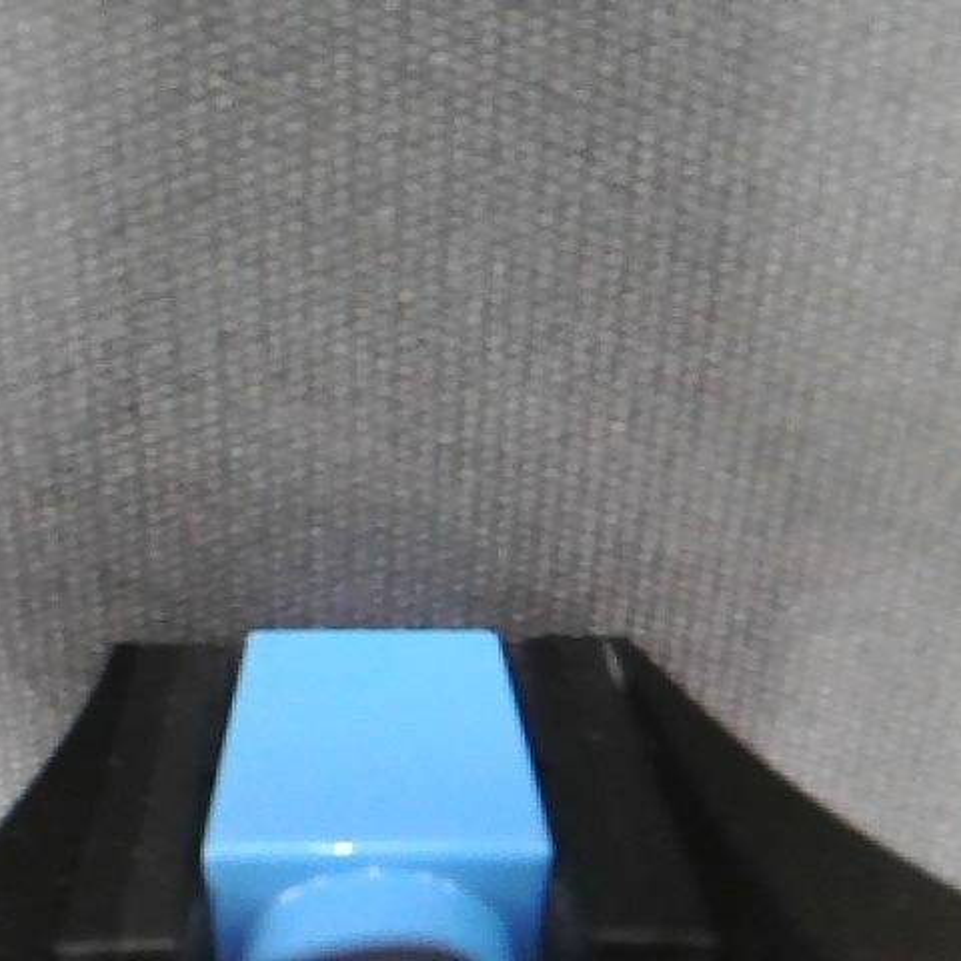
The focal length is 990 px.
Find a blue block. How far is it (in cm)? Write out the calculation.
Pixel: (379, 819)
Edge pixels: (213, 795), (539, 795)
Apparent span = 539 - 213 = 326 px
Actual span ~ 2.7 cm
Depth = focal length * actual span / apparent span = 990 * 2.7 / 326 = 8.2 cm
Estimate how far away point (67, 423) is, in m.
0.11
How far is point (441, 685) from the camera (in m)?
0.10
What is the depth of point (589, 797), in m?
0.08
